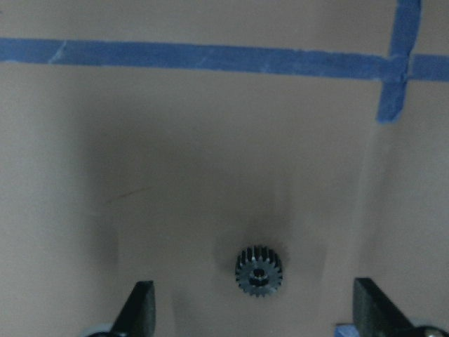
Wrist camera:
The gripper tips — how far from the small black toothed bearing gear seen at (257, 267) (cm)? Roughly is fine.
2 centimeters, roughly.
